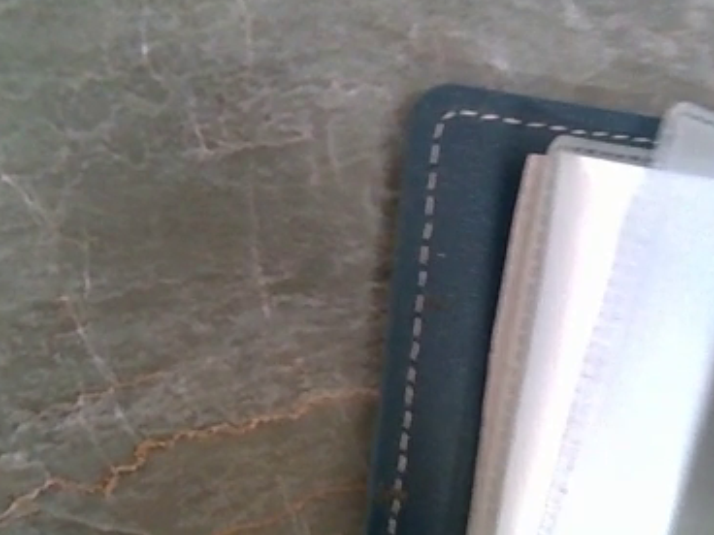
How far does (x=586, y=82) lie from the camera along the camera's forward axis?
0.323ft

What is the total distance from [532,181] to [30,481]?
7.1cm

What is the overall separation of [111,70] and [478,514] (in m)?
0.07

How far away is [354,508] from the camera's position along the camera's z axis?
3.95 inches

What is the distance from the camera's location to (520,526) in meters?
0.10

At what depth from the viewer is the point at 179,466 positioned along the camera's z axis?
0.10 metres

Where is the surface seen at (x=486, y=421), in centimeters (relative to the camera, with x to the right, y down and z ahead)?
(1.7, 2.1, 10.0)

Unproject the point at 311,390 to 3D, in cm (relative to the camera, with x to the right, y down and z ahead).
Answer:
(-0.6, 1.6, 9.7)

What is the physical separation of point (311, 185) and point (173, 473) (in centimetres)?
3.9

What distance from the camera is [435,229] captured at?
0.313ft

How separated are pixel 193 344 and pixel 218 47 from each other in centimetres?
3.4

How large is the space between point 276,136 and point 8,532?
0.06 metres

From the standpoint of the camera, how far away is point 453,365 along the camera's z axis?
98 mm

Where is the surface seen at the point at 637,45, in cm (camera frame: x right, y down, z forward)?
(3.6, -2.9, 9.9)

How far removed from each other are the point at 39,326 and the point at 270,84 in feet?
0.12

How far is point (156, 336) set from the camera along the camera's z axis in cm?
9.2

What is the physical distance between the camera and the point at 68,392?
0.297ft

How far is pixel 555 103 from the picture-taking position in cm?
9.7
